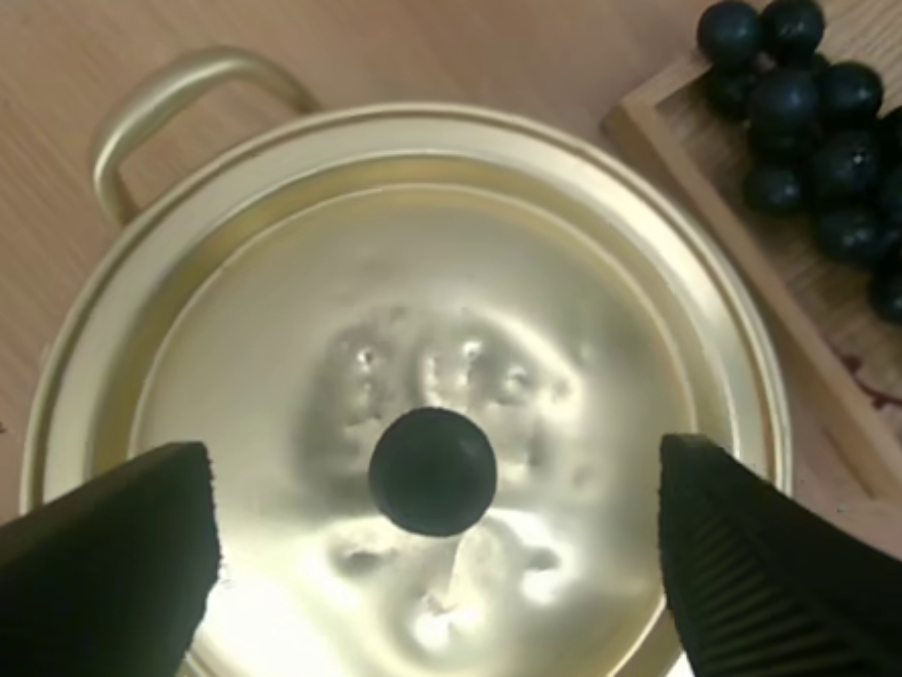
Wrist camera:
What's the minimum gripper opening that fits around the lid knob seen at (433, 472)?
2.5 centimeters
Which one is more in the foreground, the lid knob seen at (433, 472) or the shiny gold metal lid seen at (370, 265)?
the lid knob
